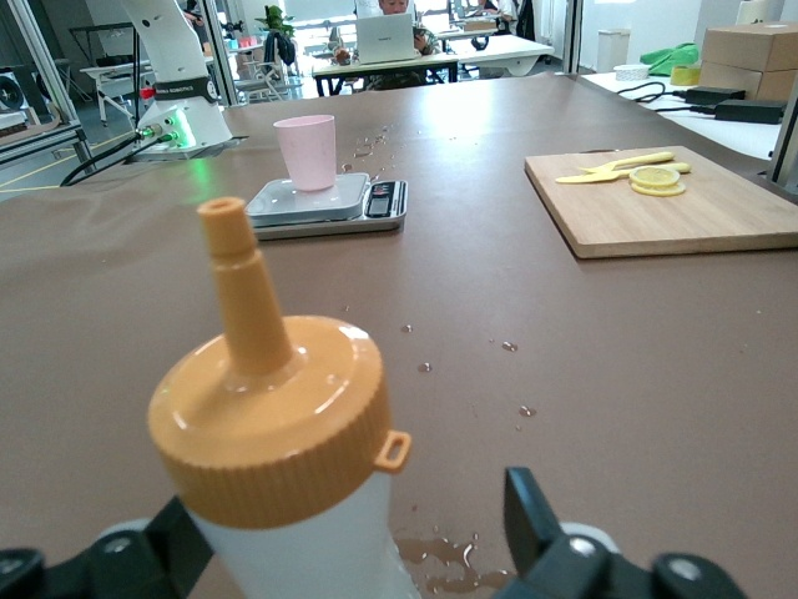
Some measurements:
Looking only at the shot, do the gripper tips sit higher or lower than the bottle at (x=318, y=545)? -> higher
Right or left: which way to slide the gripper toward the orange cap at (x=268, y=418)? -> left
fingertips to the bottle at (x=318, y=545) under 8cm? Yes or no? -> yes
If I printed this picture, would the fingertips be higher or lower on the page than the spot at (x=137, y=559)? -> higher
